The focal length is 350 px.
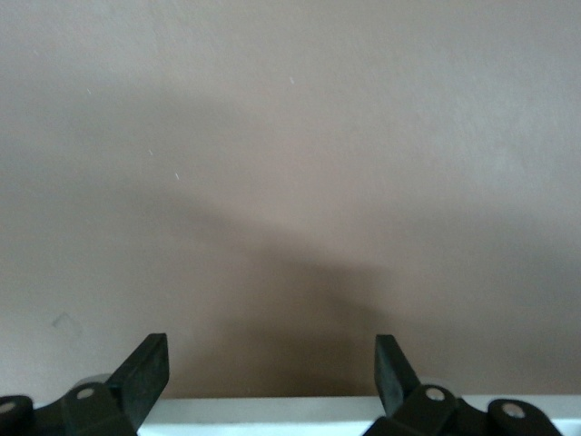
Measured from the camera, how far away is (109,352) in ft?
1.03

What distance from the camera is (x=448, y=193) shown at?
25.9 cm

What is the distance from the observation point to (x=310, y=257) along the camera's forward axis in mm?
278

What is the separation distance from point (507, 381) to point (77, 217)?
0.39 meters

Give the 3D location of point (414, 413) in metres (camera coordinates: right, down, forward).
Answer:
(0.033, 0.053, 0.096)

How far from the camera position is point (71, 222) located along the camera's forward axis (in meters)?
0.28

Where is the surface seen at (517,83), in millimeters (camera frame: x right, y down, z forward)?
(151, -93, 235)

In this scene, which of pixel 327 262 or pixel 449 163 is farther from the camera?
pixel 327 262

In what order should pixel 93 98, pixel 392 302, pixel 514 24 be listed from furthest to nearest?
pixel 392 302, pixel 93 98, pixel 514 24

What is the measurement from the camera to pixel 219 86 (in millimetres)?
245

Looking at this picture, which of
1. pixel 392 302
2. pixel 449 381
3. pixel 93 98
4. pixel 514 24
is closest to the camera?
pixel 514 24

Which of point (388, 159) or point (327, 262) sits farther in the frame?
point (327, 262)

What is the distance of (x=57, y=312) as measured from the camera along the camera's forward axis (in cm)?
30.5

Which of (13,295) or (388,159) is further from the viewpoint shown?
(13,295)

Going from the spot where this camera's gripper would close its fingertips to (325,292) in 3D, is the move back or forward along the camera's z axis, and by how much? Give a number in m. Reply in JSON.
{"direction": "forward", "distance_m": 0.123}

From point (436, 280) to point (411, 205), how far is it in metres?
0.07

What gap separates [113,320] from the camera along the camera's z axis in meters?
0.30

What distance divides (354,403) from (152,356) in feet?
0.34

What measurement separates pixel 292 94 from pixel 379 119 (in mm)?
63

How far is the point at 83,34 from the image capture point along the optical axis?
0.785 feet

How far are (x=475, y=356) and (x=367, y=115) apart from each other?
222 mm

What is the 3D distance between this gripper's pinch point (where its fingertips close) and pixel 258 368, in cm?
16.4

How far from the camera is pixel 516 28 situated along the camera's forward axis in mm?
226

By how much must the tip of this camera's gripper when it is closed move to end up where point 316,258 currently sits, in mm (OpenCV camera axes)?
(28, -33, 114)

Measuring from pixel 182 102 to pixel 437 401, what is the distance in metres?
0.23

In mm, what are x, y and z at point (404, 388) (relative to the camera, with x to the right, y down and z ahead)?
(36, 54, 114)

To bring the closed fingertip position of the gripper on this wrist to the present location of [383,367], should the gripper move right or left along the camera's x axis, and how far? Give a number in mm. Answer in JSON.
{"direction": "right", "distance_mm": 45}
